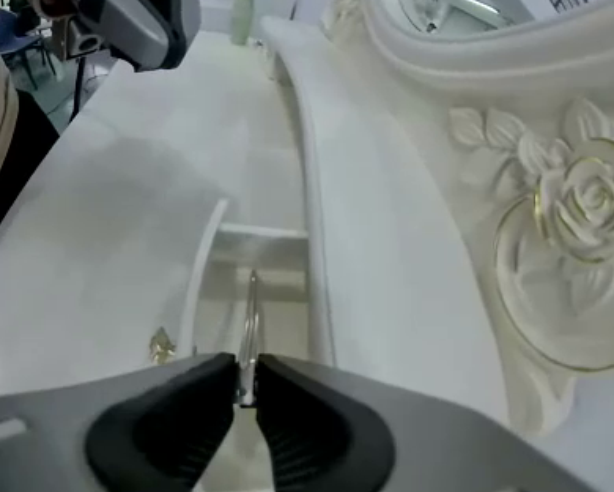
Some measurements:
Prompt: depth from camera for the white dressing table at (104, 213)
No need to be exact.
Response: 169 mm

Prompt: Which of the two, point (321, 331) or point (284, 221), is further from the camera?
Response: point (284, 221)

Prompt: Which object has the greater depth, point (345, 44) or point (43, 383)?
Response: point (345, 44)

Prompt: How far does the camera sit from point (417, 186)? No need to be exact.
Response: 211 mm

